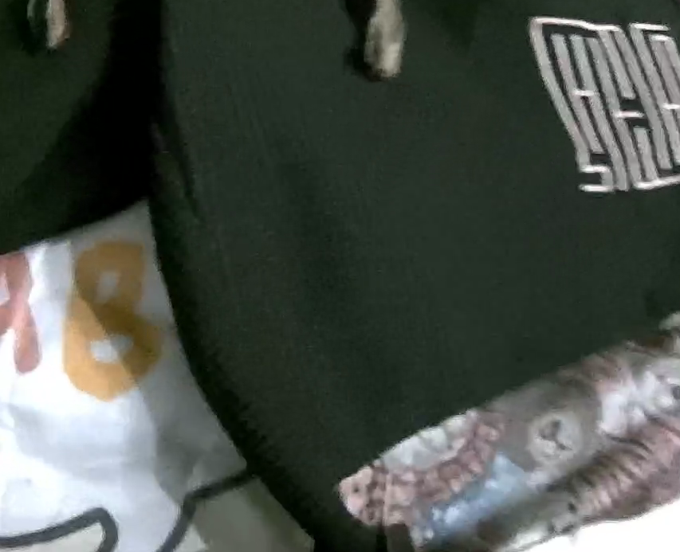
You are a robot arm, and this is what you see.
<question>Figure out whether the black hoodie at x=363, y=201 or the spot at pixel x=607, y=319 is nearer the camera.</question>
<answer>the black hoodie at x=363, y=201</answer>
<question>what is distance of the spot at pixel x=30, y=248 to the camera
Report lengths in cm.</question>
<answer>13 centimetres</answer>
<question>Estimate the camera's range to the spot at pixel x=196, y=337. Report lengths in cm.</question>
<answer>13 centimetres</answer>
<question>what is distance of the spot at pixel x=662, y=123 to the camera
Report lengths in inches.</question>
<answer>8 inches</answer>
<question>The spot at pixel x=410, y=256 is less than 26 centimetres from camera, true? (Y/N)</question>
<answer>Y</answer>
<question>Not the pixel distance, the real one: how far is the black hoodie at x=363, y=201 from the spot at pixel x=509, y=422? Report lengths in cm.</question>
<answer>8 centimetres</answer>
